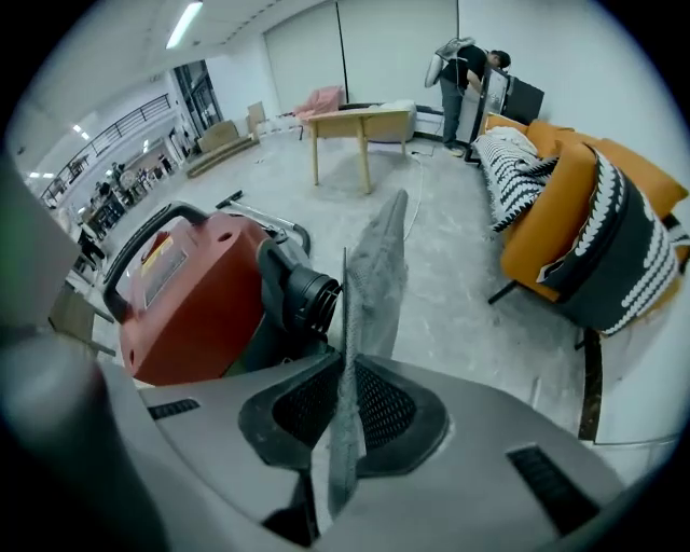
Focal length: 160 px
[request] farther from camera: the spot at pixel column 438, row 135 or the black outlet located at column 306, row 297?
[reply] Of the two, the spot at pixel column 438, row 135 and the black outlet located at column 306, row 297, the farther is the spot at pixel column 438, row 135.
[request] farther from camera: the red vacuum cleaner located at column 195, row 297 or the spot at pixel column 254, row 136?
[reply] Of the two, the red vacuum cleaner located at column 195, row 297 and the spot at pixel column 254, row 136, the farther is the spot at pixel column 254, row 136.
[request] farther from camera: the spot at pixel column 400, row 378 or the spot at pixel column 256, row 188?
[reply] Of the two, the spot at pixel column 400, row 378 and the spot at pixel column 256, row 188, the farther is the spot at pixel column 256, row 188.
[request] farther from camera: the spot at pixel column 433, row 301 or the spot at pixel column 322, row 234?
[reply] Of the two, the spot at pixel column 433, row 301 and the spot at pixel column 322, row 234, the farther is the spot at pixel column 322, row 234.
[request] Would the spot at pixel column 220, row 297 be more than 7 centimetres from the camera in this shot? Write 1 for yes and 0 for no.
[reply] 1
